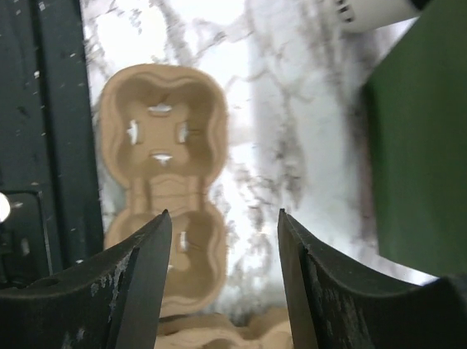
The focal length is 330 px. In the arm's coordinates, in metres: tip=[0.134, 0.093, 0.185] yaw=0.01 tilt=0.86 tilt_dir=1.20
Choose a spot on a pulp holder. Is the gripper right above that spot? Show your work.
Pulp holder: pixel (164, 115)
Going straight down, the gripper lands at: (165, 190)
Gap right in the image ~ 0.008 m
Gap up in the image ~ 0.068 m
Image right, in the arm's axes = (cos(yaw), sin(yaw)) = (cos(0.01), sin(0.01)) = (1.000, 0.010)
Image up, in the arm's axes = (-sin(yaw), cos(yaw)) = (-0.010, 1.000)
Move = gap right * image right + gap up * image up = 0.008 * (1.000, 0.010) + 0.068 * (-0.010, 1.000) = (0.007, 0.068) m
Target = tip + move = (0.134, 0.093) + (0.007, 0.068) = (0.141, 0.161) m
Length of the move = sqrt(0.007**2 + 0.068**2) = 0.068 m
Lined up (within 0.02 m)? 0.068 >= 0.02, so no
